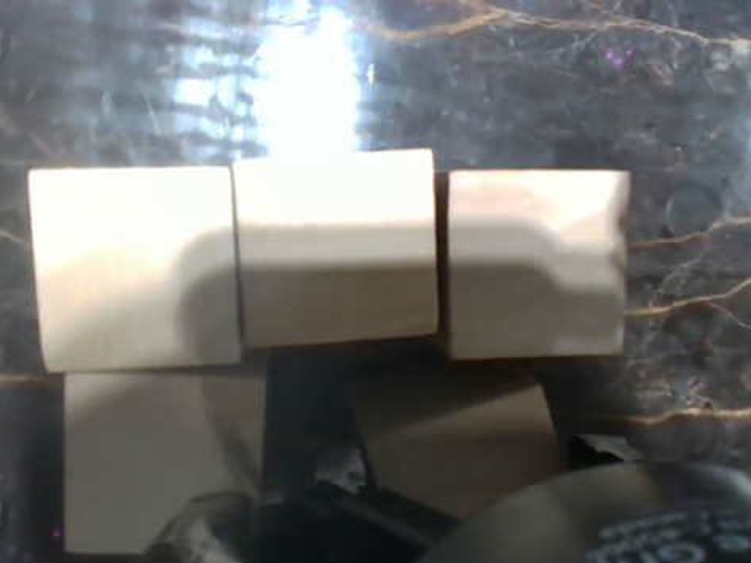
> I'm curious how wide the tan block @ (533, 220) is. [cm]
roughly 4.6 cm
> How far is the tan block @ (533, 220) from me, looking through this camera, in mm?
roughly 185 mm
